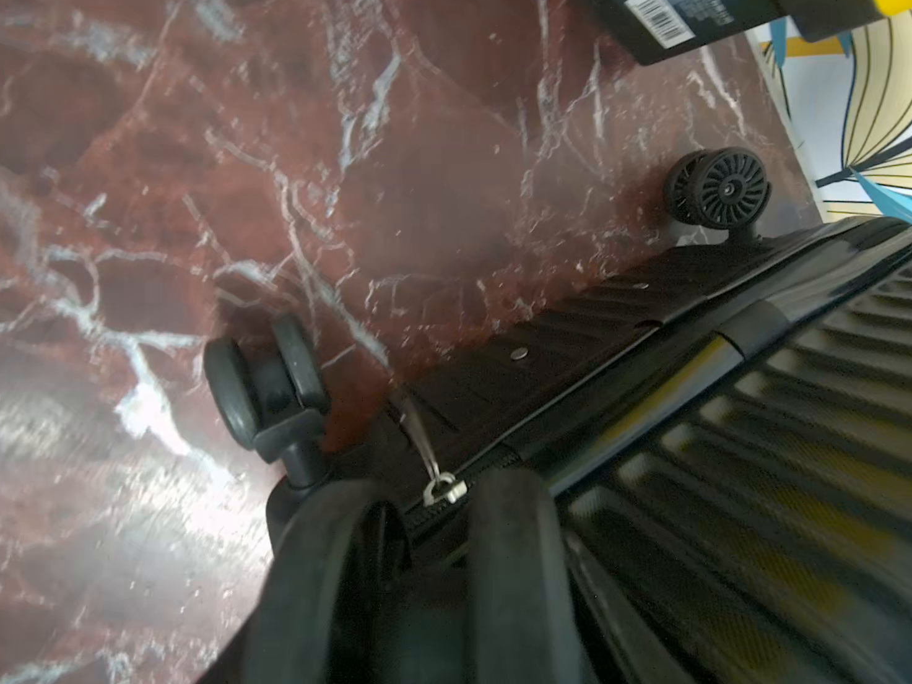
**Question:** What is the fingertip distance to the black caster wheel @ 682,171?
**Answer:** ~13 inches

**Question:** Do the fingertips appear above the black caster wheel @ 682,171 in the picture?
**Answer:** no

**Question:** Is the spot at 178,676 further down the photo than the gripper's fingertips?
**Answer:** yes

